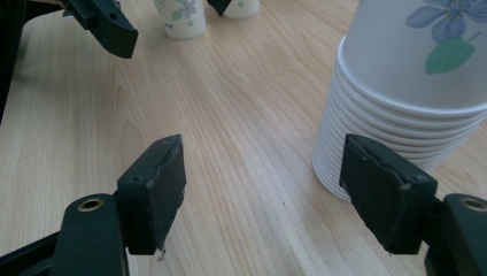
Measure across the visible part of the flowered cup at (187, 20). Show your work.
Actual size ≈ 5.2 cm
Edge pixels: (162, 20), (205, 20)
Size in the image = 205 - 162 = 43 px
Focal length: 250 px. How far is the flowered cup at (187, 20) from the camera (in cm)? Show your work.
Distance = focal length * actual size / size in the image = 250 * 5.2 / 43 = 30.2 cm
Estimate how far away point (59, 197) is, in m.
0.201
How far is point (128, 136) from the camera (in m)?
0.234
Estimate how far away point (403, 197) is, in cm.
6.6
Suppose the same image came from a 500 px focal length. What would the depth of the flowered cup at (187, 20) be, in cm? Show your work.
Distance = focal length * actual size / size in the image = 500 * 5.2 / 43 = 60.5 cm
